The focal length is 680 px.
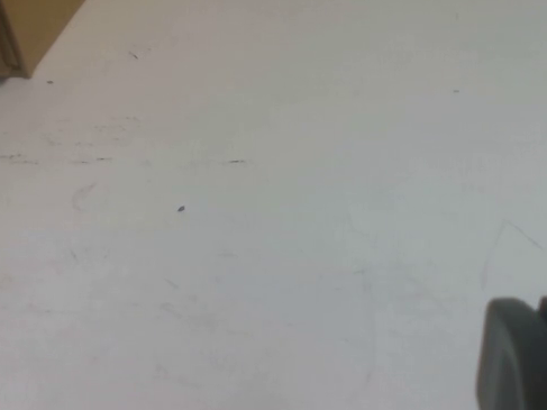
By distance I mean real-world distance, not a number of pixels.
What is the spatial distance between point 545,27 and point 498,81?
0.254ft

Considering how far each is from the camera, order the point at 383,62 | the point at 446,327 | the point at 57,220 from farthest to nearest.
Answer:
1. the point at 383,62
2. the point at 57,220
3. the point at 446,327

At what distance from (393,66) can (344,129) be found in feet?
0.243

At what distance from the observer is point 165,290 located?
0.294m

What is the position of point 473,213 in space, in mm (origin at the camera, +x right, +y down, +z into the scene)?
(93, 4, 318)

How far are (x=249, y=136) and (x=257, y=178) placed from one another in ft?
0.125

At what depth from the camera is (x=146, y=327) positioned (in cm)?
27.9

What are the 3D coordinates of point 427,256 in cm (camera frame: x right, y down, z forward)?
(6.8, 2.3, 29.9)

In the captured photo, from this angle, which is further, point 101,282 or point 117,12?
point 117,12

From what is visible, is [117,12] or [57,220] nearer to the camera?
[57,220]

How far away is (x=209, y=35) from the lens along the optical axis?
473 millimetres

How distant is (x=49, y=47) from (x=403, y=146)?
0.838 ft

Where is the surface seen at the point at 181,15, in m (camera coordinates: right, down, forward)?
(-0.067, -0.139, 0.501)

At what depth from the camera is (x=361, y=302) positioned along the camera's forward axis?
0.281m

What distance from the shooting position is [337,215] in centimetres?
32.3

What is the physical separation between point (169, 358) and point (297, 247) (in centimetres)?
7.9

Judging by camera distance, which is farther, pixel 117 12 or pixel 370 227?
pixel 117 12

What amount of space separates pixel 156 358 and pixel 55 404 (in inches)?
1.58

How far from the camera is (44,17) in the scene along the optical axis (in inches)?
17.82

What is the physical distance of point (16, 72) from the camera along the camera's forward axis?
0.434 m

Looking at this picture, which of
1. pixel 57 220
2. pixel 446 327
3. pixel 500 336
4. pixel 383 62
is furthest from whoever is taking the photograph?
pixel 383 62

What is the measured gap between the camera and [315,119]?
38.7 centimetres

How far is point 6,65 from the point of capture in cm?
42.4
